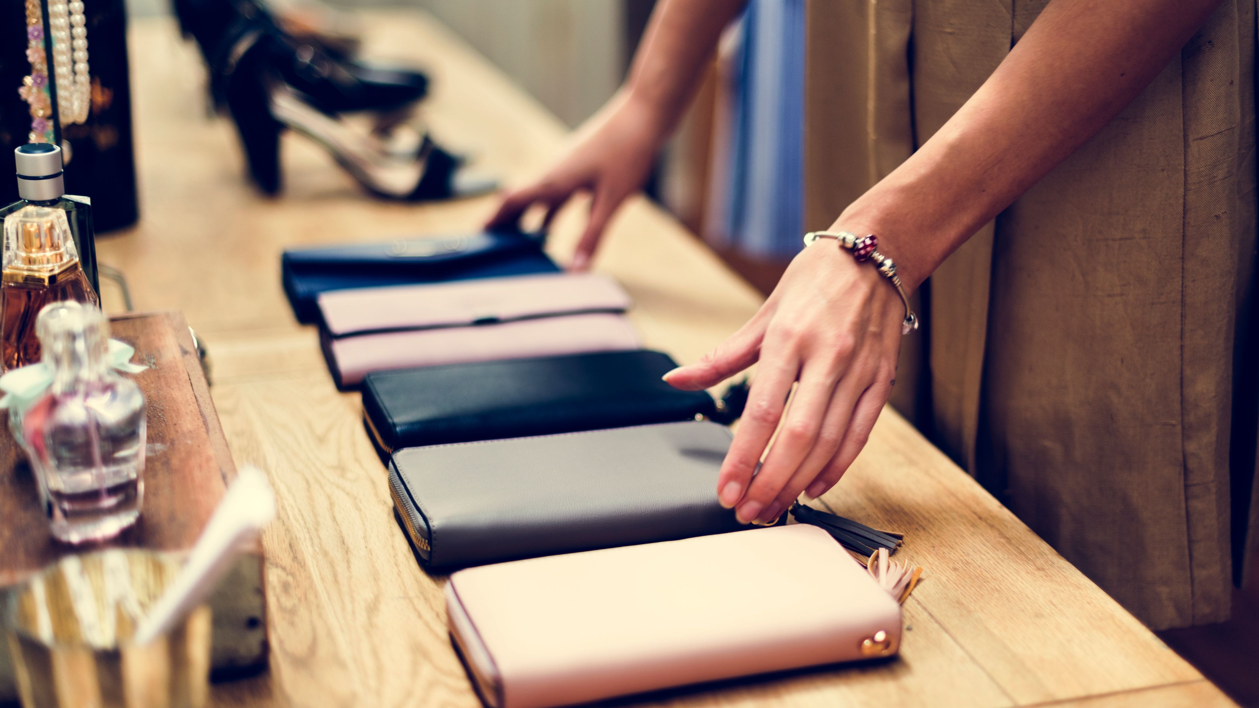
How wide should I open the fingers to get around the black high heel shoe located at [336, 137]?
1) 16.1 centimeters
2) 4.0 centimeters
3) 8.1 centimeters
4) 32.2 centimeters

3

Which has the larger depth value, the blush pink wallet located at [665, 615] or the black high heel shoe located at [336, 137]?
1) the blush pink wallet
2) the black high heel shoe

2

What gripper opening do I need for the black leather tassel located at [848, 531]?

1.3 centimeters

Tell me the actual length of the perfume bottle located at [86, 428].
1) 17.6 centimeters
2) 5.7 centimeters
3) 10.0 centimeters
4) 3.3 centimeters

3

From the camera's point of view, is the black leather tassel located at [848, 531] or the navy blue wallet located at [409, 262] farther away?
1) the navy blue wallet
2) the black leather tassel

1

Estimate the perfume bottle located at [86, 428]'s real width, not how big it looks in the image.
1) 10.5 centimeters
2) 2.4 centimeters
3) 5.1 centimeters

3

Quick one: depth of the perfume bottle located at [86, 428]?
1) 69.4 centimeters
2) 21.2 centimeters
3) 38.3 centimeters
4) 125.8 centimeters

1

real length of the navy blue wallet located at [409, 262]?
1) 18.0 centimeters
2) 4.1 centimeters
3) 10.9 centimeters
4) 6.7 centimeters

1

